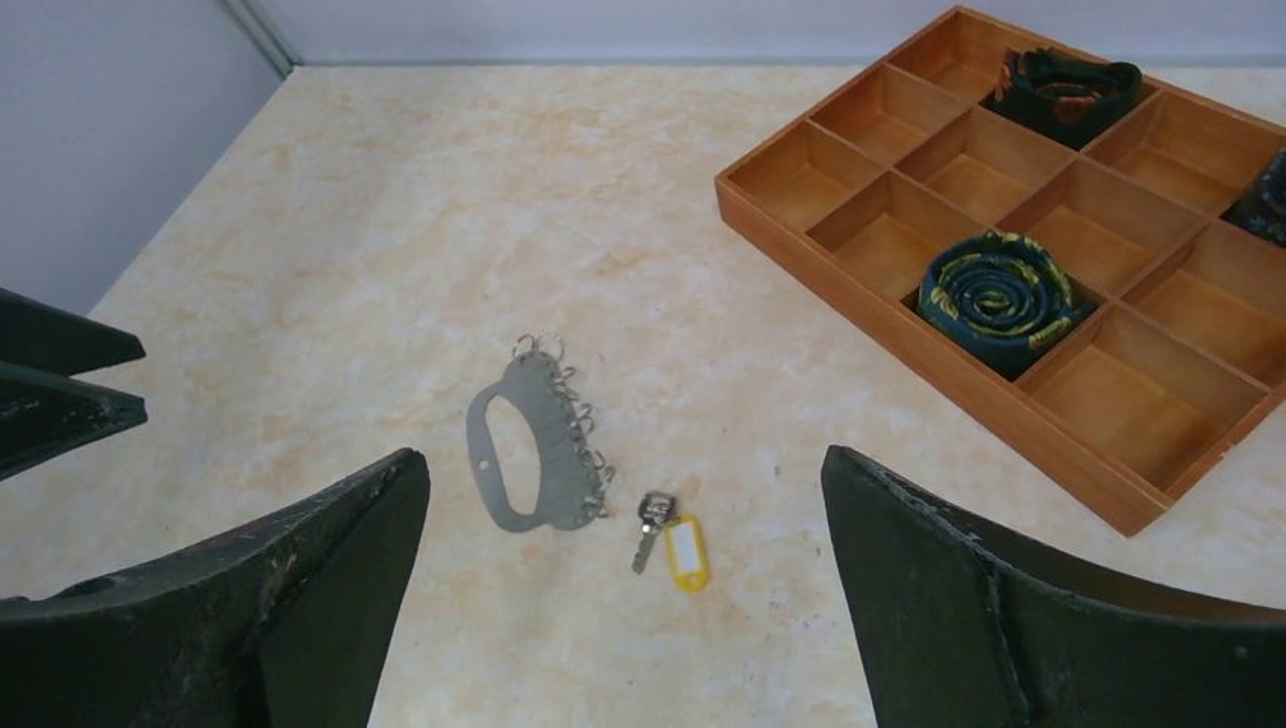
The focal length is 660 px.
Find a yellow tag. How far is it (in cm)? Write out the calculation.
Pixel: (684, 546)
Edges: (680, 514), (692, 591)
Span in the image = √((692 − 680)² + (591 − 514)²) = 78 px
Physical span ≈ 4.7 cm
Depth = focal length × physical span / span in the image = 660 × 4.7 / 78 = 39.8 cm
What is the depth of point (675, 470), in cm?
43.6
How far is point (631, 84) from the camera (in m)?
0.66
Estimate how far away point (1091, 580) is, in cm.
7.7
